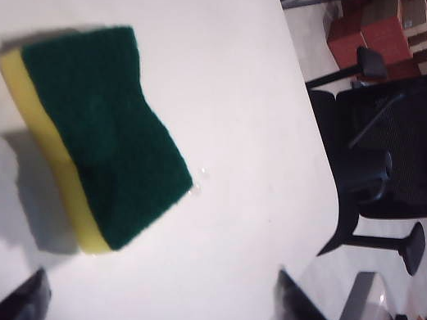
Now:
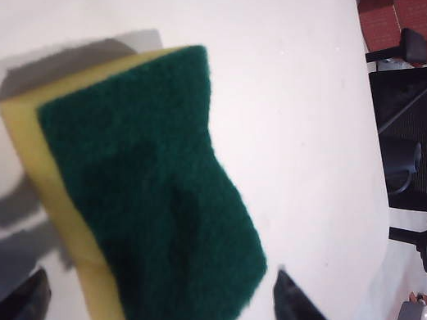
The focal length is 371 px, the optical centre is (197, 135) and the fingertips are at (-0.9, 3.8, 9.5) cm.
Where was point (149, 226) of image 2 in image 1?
[96, 133]
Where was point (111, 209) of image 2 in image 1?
[69, 115]
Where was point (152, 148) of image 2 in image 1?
[96, 84]
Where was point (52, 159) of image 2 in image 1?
[30, 80]
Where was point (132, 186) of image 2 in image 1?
[83, 105]
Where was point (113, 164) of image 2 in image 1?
[69, 87]
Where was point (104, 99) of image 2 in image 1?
[61, 50]
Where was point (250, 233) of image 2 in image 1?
[176, 156]
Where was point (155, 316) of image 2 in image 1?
[104, 188]
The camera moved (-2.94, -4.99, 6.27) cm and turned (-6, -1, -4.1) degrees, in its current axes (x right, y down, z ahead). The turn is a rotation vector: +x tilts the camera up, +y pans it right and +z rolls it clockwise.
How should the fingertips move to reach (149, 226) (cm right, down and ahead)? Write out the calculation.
In image 1: (96, 133)
Lens distortion: small
Corrected for the turn = (96, 133) rotated by (6, 1, 4.1) degrees = (104, 87)
Shift in y = 87 - 226 = -139 px
Pixels from centre = 87 - 135 = -48 px
Depth = (focal length * move down - pixels from centre * move ahead) / shift = (371 * (-4.99) - (-48) * 6.27) / (-139) = (-1851.29 - (-300.96)) / (-139) = -1550.33 / (-139) = 11.2 cm
Right of the camera = (x - centre x) * depth / focal length = (149 - 197) * 11.2 / 371 = -1.4 cm
Down from the camera = (y - centre y) * depth / focal length = (226 - 135) * 11.2 / 371 = 2.7 cm
From the fingertips = (right, down, depth) - fingertips = (-1.4, 2.7, 11.2) - (-0.9, 3.8, 9.5) = (-0.5, -1.1, 1.7) cm
Between the fingers? no
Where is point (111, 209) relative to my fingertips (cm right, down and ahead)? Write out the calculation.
In image 1: (69, 115)
Lens distortion: small
Corrected for the turn = (69, 115) rotated by (6, 1, 4.1) degrees = (78, 67)
Shift in y = 67 - 209 = -142 px
Pixels from centre = 67 - 135 = -68 px
Depth = (focal length * move down - pixels from centre * move ahead) / shift = (371 * (-4.99) - (-68) * 6.27) / (-142) = (-1851.29 - (-426.36)) / (-142) = -1424.93 / (-142) = 10.0 cm
Right of the camera = (x - centre x) * depth / focal length = (111 - 197) * 10.0 / 371 = -2.3 cm
Down from the camera = (y - centre y) * depth / focal length = (209 - 135) * 10.0 / 371 = 2.0 cm
From the fingertips = (right, down, depth) - fingertips = (-2.3, 2.0, 10.0) - (-0.9, 3.8, 9.5) = (-1.4, -1.8, 0.5) cm
Between the fingers? maybe
